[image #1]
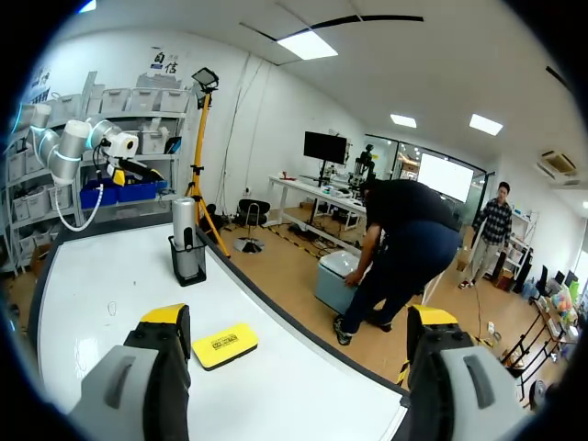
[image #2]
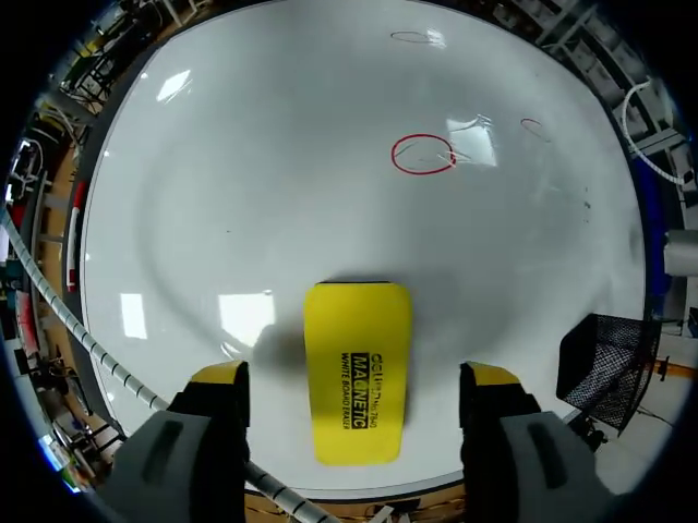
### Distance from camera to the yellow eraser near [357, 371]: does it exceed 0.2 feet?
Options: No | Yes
Yes

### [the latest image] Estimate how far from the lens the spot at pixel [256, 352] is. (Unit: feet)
0.4 feet

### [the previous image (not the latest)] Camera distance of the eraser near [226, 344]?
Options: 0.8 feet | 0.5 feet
0.8 feet

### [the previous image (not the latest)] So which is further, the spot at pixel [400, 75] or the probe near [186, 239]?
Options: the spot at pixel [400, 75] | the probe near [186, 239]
the spot at pixel [400, 75]

